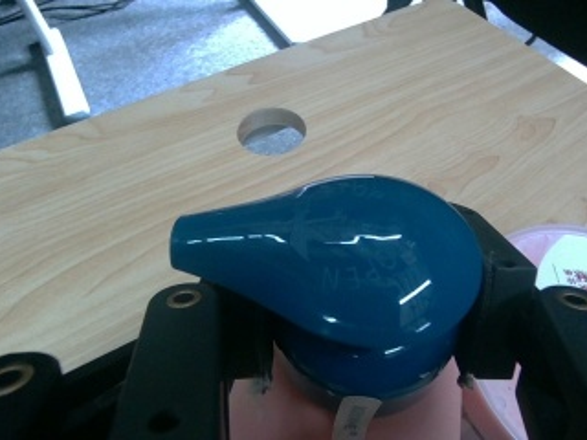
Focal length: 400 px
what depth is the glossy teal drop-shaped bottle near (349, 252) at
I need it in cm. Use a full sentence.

Along the camera's viewing axis, the glossy teal drop-shaped bottle near (349, 252) is 7.4 centimetres out.

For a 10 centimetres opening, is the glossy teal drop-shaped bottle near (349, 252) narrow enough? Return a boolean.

true

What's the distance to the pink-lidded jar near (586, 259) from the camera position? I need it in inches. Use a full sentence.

In camera coordinates, the pink-lidded jar near (586, 259) has a depth of 5.9 inches.

